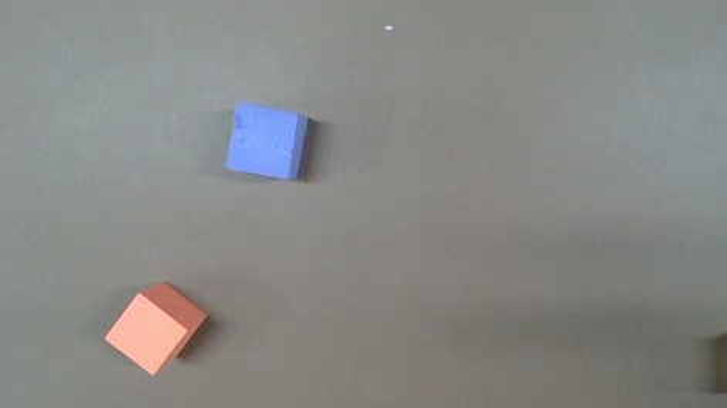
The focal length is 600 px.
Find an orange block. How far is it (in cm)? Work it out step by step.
Position in the image: (159, 320)
Endpoints: (131, 358), (180, 294)
Apparent span = √((180 - 131)² + (358 - 294)²) = 81 px
Real span ≈ 7.8 cm
Depth = focal length · real span / apparent span = 600 · 7.8 / 81 = 57.8 cm
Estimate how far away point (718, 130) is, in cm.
59.7
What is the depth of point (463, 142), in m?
0.603
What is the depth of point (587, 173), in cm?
60.5
